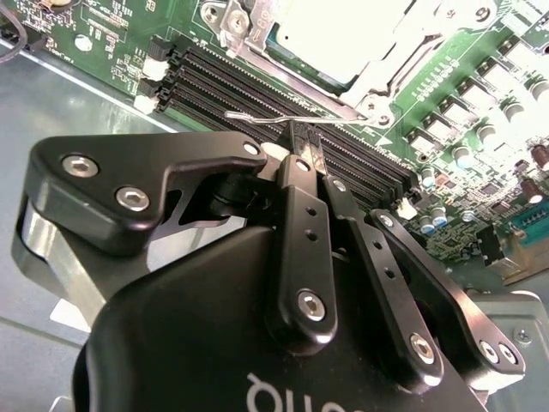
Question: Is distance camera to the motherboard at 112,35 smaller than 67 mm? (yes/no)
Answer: No

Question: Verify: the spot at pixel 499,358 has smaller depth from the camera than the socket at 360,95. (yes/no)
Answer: Yes

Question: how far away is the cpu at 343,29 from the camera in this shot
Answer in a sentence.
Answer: The cpu at 343,29 appears at a camera distance of 137 mm.

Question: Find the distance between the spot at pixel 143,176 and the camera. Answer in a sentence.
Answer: From the viewpoint of this photo, the spot at pixel 143,176 is 82 mm away.

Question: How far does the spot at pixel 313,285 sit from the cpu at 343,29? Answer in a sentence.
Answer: The actual distance between the cpu at 343,29 and the spot at pixel 313,285 is close to 110 mm.

